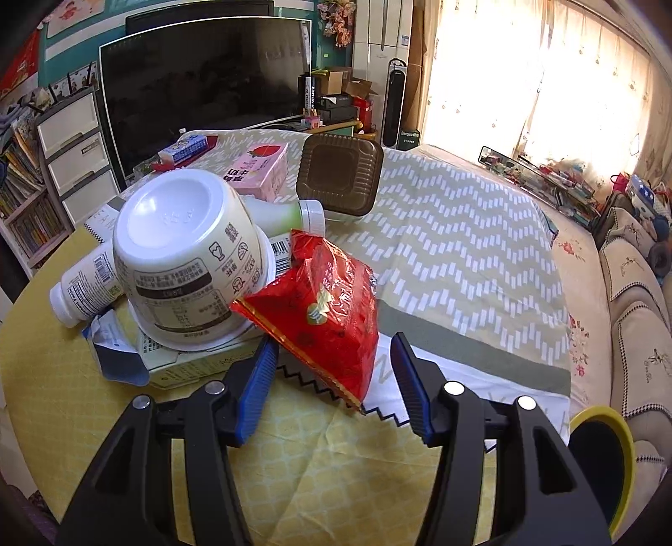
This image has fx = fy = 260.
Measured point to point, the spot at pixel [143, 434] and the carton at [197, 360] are 6.8 cm apart.
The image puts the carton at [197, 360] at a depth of 11.3 cm.
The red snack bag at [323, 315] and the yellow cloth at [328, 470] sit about 8.1 cm from each other.
